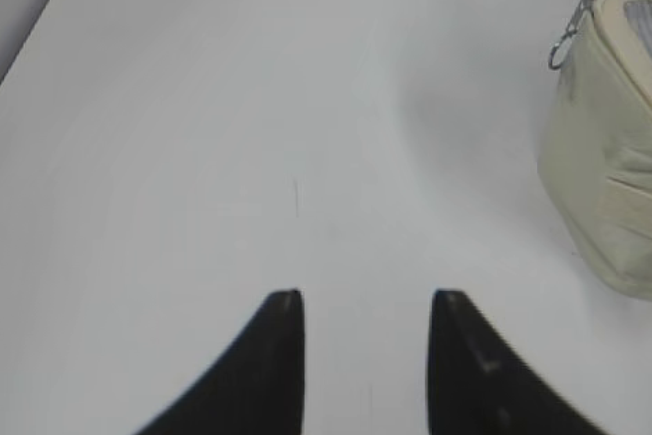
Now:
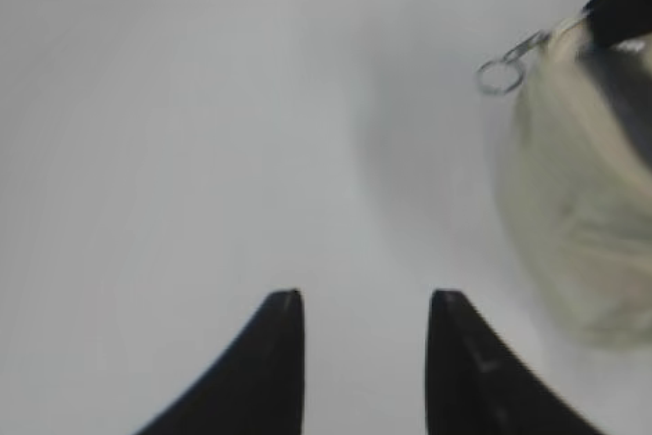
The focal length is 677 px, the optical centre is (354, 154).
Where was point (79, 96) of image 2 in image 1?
[150, 61]
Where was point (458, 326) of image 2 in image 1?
on the gripper
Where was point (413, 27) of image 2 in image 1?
[460, 18]
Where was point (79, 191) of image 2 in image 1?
[150, 140]
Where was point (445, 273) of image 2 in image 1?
[489, 227]
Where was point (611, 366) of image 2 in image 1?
[647, 315]
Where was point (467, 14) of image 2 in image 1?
[511, 10]
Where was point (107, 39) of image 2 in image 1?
[176, 15]
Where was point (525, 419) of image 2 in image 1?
on the gripper
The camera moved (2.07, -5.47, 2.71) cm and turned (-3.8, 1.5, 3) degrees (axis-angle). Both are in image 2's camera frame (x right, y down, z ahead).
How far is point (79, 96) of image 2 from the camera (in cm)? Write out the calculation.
In image 1: (150, 61)
Lens distortion: small
Without the rotation = (150, 61) rotated by (3.8, -1.5, -3) degrees = (122, 25)
Shift in y = 25 - 96 = -71 px
Pixels from centre = 25 - 154 = -129 px
Depth = (focal length * move down - pixels from centre * move ahead) / shift = (677 * (-5.47) - (-129) * 2.71) / (-71) = (-3703.19 - (-349.59)) / (-71) = -3353.6 / (-71) = 47.2 cm
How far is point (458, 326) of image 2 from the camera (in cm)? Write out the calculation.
In image 1: it moves with the camera, so can't triangulate
Estimated depth ~ 10.1 cm
